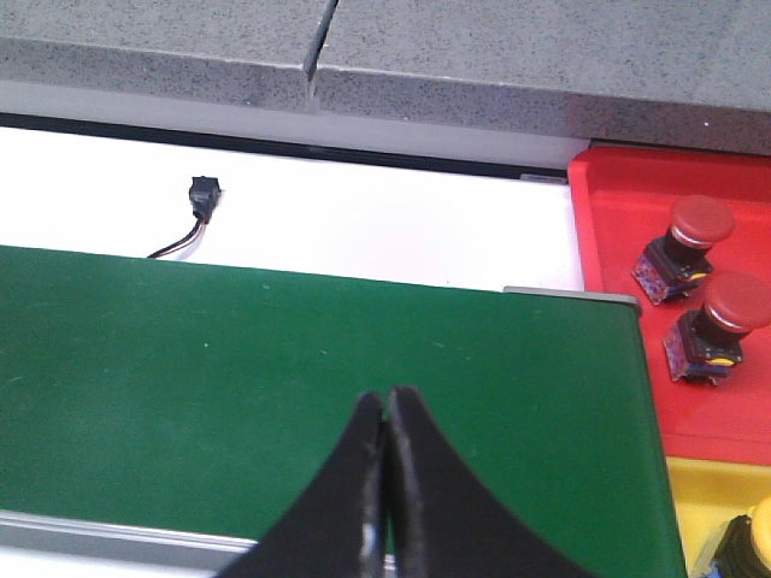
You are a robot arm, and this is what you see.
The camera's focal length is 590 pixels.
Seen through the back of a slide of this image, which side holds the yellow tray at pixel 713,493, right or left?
left

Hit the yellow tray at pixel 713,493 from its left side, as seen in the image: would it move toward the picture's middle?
no

